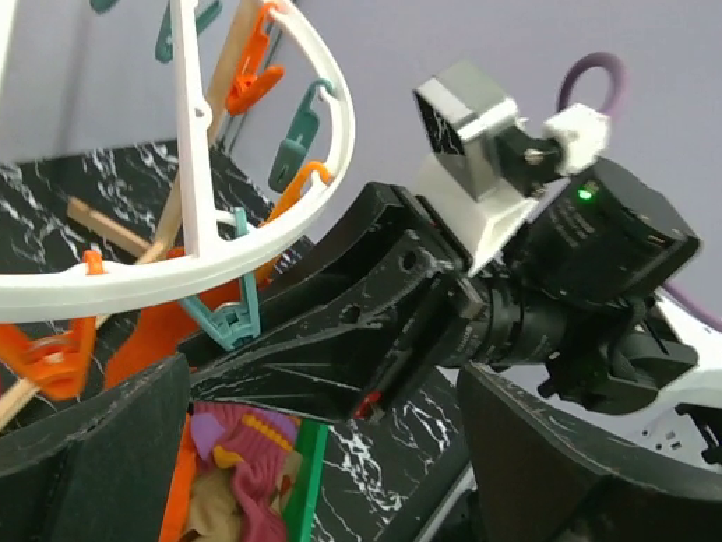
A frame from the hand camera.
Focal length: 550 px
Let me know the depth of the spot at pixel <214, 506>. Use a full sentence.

Relative to the camera, the spot at pixel <214, 506> sits at a depth of 51.6 centimeters.

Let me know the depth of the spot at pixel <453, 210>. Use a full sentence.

Relative to the camera, the spot at pixel <453, 210> sits at a depth of 23.9 centimeters.

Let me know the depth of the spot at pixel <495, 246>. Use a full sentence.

Relative to the camera, the spot at pixel <495, 246> sits at a depth of 22.7 centimeters.

